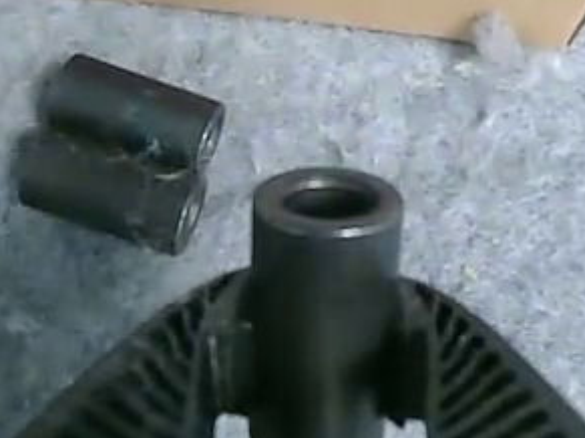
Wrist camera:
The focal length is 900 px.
How far away from the viewer does the sleeve near 326,246 sit?
106 millimeters
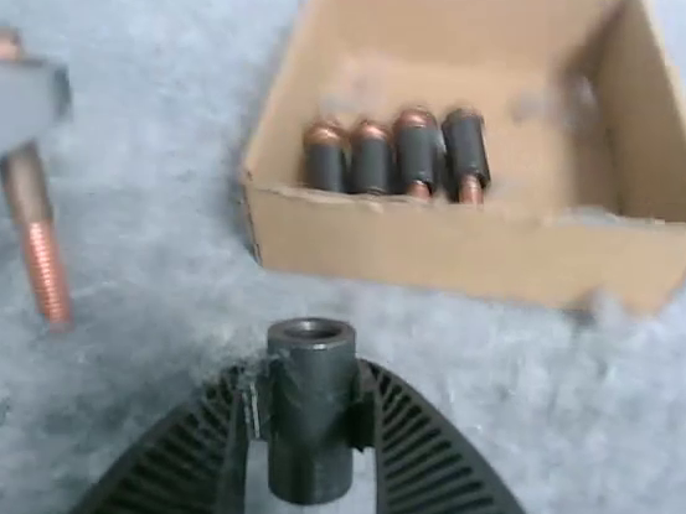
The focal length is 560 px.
How far away from the viewer does the box near 464,258 sit?
186 millimeters
